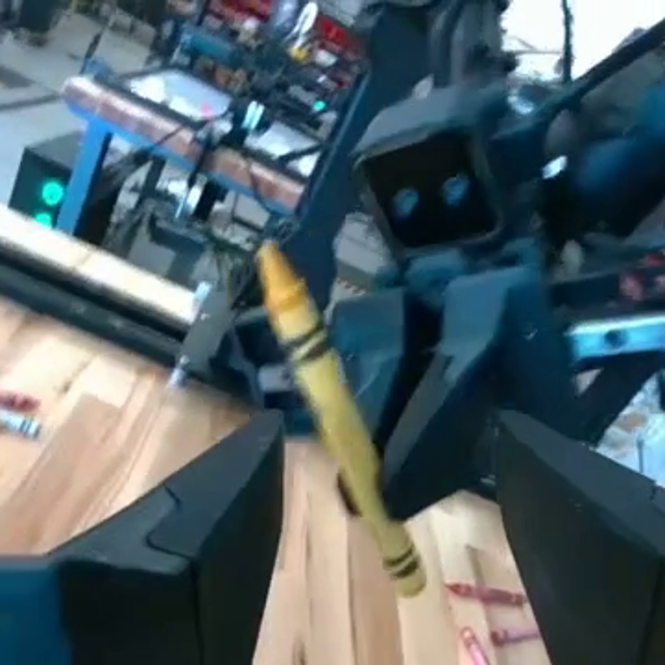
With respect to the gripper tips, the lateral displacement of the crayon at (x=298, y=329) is 0.8 inches left.
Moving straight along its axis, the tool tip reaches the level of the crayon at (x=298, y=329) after 0.8 inches.
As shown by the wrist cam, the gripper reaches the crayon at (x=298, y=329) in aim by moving up.
